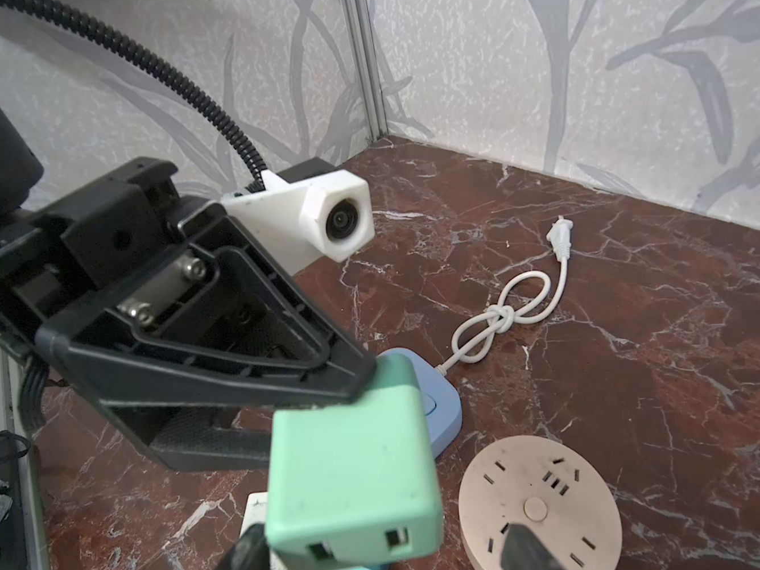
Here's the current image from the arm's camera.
Query: After mirroring the image left-to-right, on which side of the gripper, right or left, would the plug at 561,230 sit?
Result: left
Query: Would the plug at 561,230 take up less of the picture if it were relocated to the socket at 530,483's position?
Result: no
Query: Suppose a lens blur is added that grows stronger with distance from the camera. Which of the plug at 561,230 or the socket at 530,483 would be more blurred?
Result: the plug
